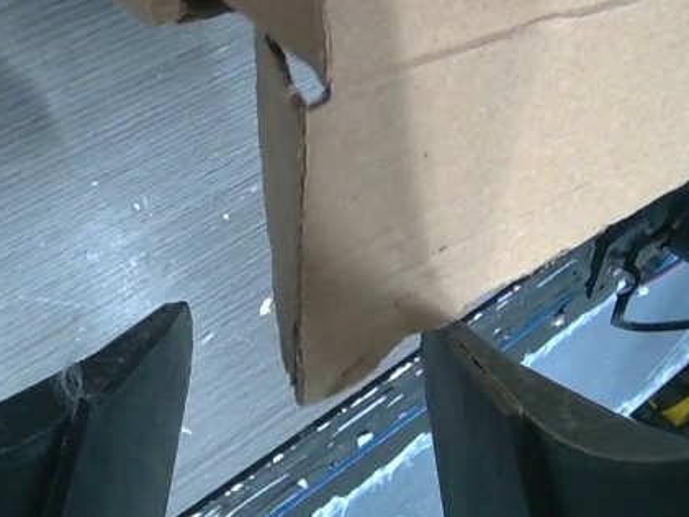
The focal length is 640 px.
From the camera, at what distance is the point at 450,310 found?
13.1 cm

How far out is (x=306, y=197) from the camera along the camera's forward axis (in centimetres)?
8.5

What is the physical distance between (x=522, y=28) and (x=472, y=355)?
2.09 inches

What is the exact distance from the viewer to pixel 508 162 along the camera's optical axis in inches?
4.35

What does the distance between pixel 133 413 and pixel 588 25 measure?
94mm

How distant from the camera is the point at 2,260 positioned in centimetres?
17.4

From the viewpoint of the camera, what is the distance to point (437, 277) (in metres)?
0.119

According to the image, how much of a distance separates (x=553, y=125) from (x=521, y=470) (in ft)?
0.200

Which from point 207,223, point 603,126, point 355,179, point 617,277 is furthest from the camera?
point 617,277

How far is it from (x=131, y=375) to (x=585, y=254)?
1.319 feet

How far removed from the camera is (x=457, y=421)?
11.3 cm

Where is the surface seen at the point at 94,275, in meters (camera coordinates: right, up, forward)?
(-0.078, -0.005, 0.197)

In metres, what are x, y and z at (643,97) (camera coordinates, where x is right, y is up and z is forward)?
(0.059, 0.032, 0.129)

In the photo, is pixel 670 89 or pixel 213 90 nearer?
pixel 670 89

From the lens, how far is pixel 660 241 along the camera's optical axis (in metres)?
0.494

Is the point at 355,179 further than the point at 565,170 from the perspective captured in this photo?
No

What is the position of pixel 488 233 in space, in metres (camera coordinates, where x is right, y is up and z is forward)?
(0.027, 0.005, 0.121)

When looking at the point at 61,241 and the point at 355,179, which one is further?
the point at 61,241

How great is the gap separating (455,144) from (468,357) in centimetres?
3.6

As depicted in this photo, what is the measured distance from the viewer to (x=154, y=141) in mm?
181

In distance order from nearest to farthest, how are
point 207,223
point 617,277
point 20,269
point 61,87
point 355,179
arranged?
1. point 355,179
2. point 61,87
3. point 20,269
4. point 207,223
5. point 617,277

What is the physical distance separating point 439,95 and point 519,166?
31 millimetres

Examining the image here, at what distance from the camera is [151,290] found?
0.217 metres
